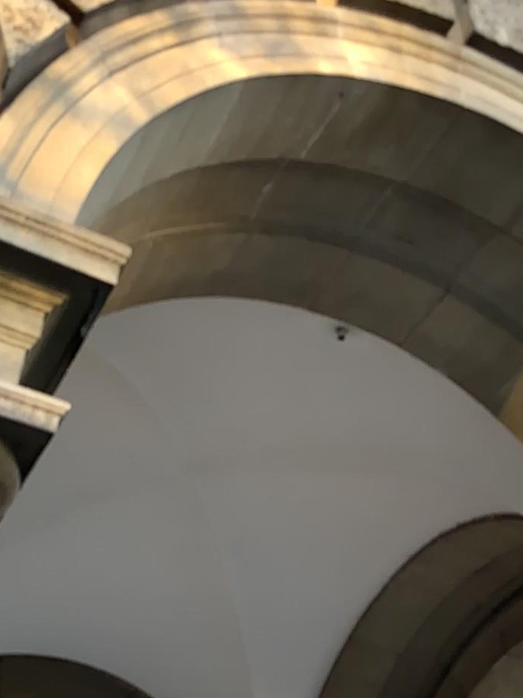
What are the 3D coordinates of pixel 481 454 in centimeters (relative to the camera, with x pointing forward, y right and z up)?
(482, 90, -43)

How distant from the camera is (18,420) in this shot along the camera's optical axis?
2.20 m

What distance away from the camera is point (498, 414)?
4.62 m

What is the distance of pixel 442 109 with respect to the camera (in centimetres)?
374

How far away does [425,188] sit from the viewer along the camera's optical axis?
157 inches

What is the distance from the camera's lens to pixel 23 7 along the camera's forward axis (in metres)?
2.89

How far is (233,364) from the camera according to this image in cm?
484

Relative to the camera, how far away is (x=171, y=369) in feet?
16.2

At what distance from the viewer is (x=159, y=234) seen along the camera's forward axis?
12.1 feet

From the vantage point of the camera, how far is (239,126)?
3459 mm
